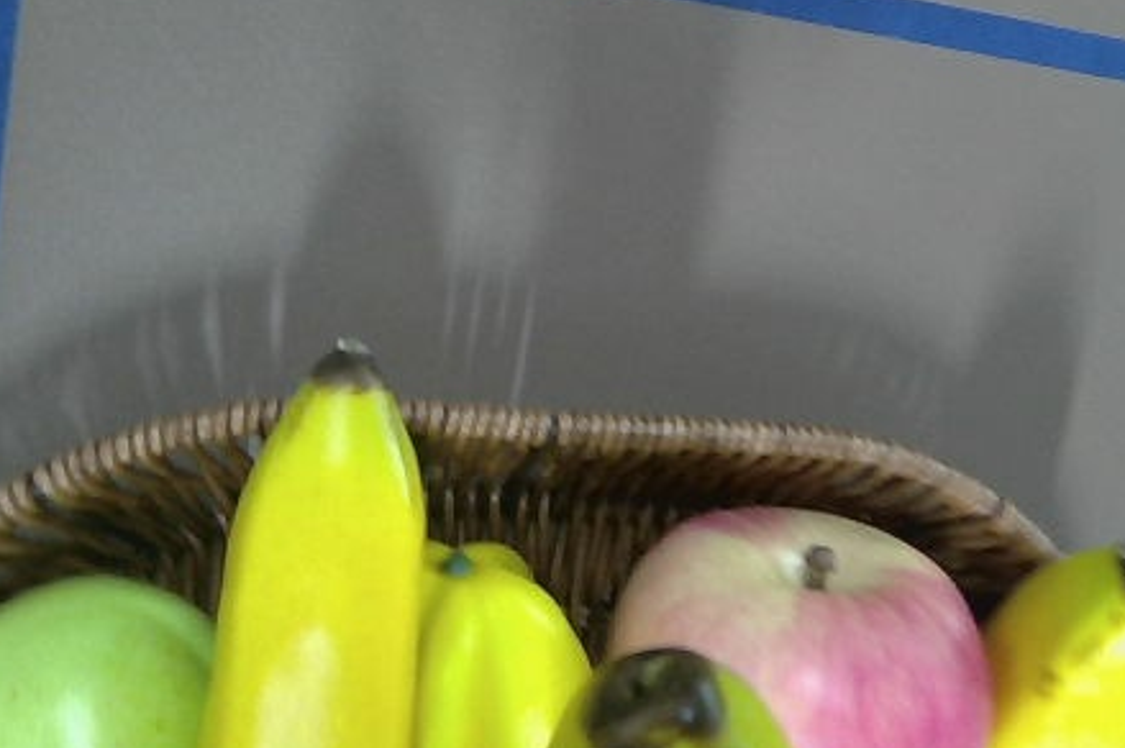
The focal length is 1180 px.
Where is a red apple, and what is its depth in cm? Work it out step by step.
Position in the image: (836, 618)
Edge pixels: (661, 538), (985, 740)
Apparent size = sqrt((985 - 661)^2 + (740 - 538)^2) = 382 px
Physical size: about 7.4 cm
Distance = focal length * physical size / apparent size = 1180 * 7.4 / 382 = 22.9 cm
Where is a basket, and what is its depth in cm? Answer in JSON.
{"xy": [580, 490], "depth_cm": 27.5}
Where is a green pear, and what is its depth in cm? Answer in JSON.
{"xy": [57, 708], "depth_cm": 21.6}
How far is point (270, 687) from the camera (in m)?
0.202
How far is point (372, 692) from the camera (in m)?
0.206
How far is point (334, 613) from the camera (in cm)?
20.2
